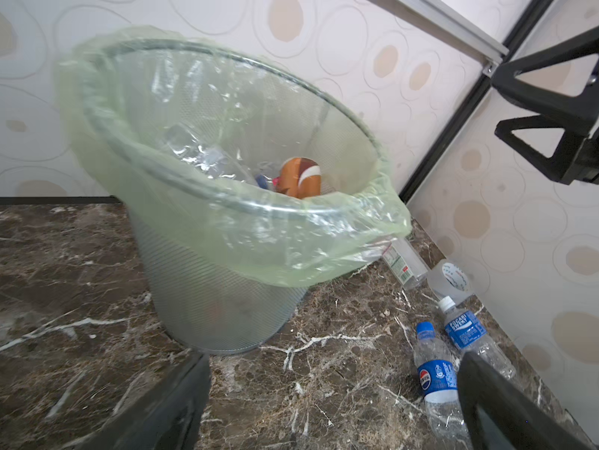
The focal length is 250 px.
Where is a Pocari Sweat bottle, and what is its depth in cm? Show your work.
Position in the image: (468, 335)
Opposite edges: (461, 350), (486, 331)
Size in the image = √((486 − 461)² + (350 − 331)²) = 31 px
Physical size ≈ 5.9 cm
Depth = focal length × physical size / size in the image = 250 × 5.9 / 31 = 47.6 cm
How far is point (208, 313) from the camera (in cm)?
26.2
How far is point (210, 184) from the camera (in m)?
0.141
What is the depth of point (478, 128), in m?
0.698
